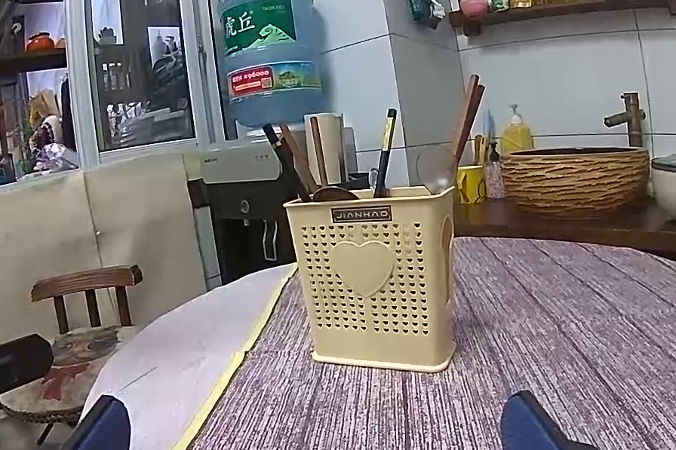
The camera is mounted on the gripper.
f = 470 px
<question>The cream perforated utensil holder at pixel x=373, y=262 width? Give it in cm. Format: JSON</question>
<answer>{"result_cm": 13.2}</answer>
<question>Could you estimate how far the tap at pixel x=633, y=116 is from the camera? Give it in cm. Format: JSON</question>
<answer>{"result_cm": 93.9}</answer>
